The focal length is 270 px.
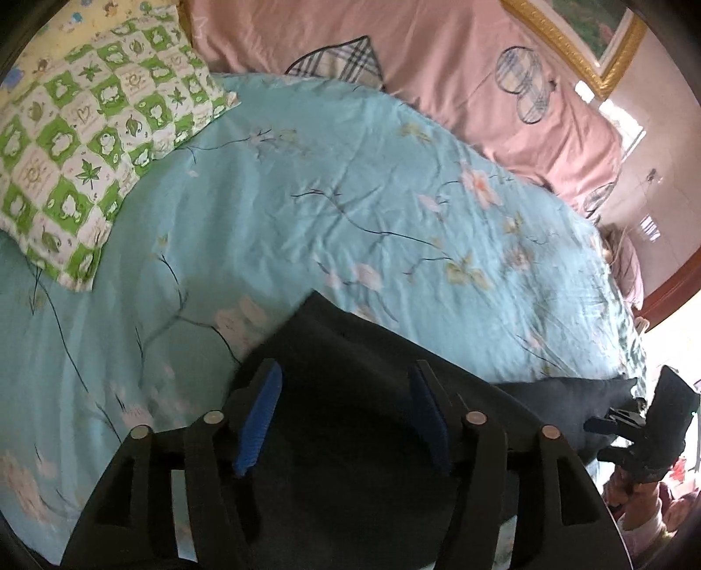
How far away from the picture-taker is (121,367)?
0.14m

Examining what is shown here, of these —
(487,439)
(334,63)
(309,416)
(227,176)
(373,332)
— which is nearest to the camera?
(487,439)

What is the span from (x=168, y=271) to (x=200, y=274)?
0.096 feet

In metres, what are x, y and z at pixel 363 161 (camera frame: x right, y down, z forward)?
(0.027, -0.184, 0.339)

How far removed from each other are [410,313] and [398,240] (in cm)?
8.8

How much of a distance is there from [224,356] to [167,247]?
11.2 centimetres

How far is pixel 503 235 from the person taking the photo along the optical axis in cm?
39.5

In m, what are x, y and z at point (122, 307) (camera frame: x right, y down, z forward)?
(-0.178, 0.010, 0.162)

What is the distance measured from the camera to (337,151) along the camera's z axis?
33.0 centimetres

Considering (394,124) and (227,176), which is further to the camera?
(394,124)

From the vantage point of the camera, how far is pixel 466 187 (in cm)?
41.2

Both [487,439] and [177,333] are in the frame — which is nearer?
[487,439]

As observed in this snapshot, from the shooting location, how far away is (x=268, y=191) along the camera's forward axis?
26.5 centimetres

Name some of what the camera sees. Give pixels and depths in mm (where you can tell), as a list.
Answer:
- light-blue floral bedspread [350,196]: 299 mm
- green-checked pillow [87,144]

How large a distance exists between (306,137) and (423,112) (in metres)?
0.26

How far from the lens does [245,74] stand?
0.31 m

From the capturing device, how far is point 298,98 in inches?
13.07

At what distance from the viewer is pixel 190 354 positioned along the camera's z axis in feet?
0.56
